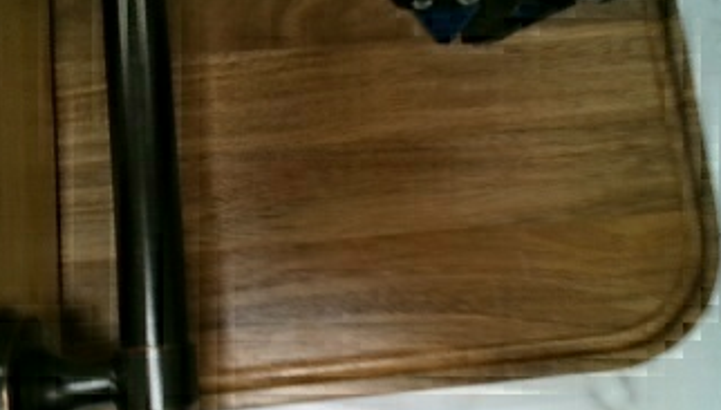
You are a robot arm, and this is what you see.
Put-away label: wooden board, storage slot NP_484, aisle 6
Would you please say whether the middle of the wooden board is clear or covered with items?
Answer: Clear
Depth reading at pixel <229, 211>? Report lengths in m.
Answer: 0.288
Given 0.2 m, is pixel <607, 254> nearer the camera than that? Yes or no?
Answer: no
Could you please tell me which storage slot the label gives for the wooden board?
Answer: NP_484
farther from camera: the dark walnut tray at <424, 205> than pixel <142, 68>? Yes or no?
Answer: yes
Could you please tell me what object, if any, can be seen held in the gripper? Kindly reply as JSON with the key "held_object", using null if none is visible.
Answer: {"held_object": null}
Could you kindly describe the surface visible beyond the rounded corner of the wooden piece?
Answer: Pale, marble-like surface
